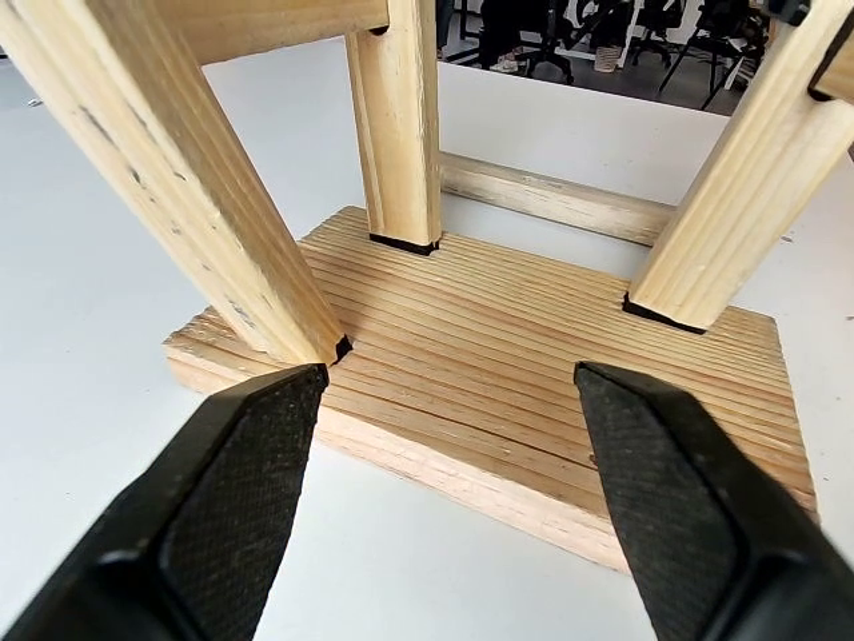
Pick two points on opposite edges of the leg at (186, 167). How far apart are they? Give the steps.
Physical size ≈ 3.5 cm
Opposite edges: (134, 210), (231, 130)
Apparent size = √((231 - 134)² + (210 - 130)²) = 126 px
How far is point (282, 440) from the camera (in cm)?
7.8
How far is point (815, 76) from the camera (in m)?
0.124
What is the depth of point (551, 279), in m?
0.213
